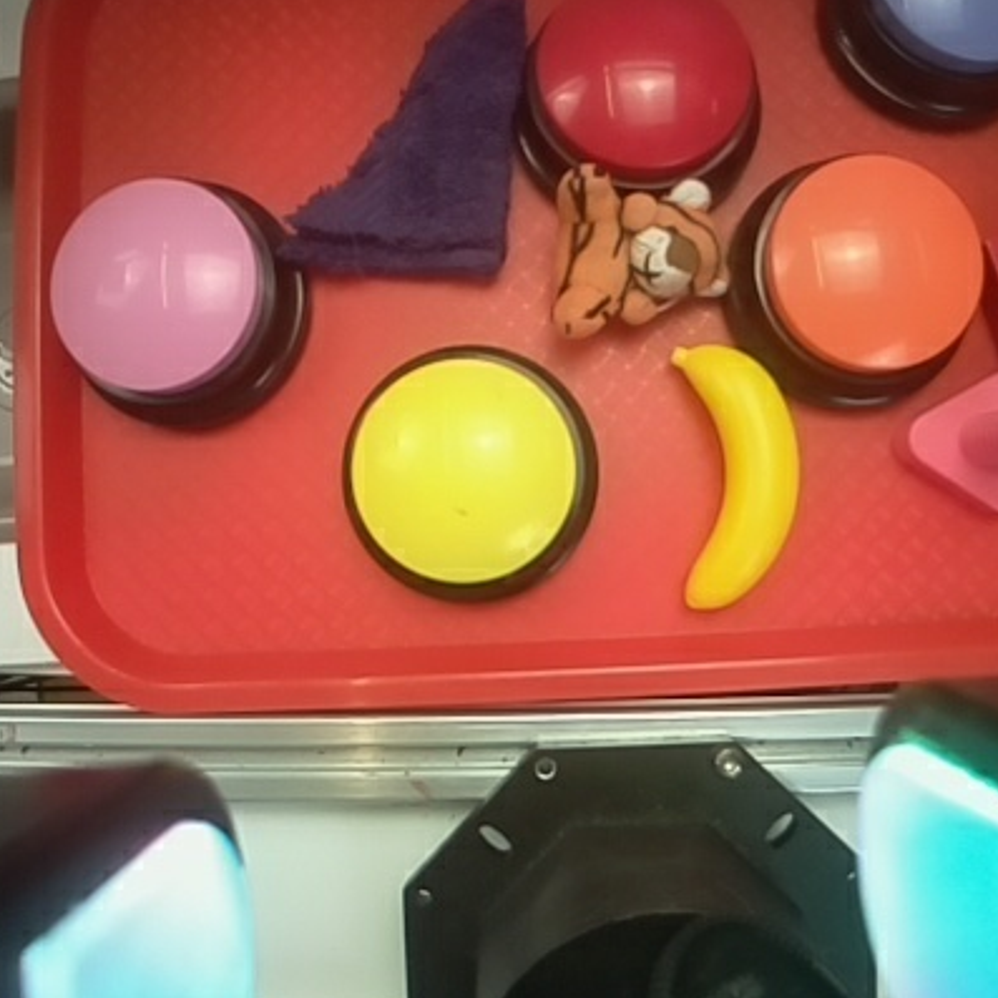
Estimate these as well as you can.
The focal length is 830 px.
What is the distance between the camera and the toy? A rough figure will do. 27 cm
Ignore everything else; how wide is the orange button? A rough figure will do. 8 cm
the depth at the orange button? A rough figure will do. 26 cm
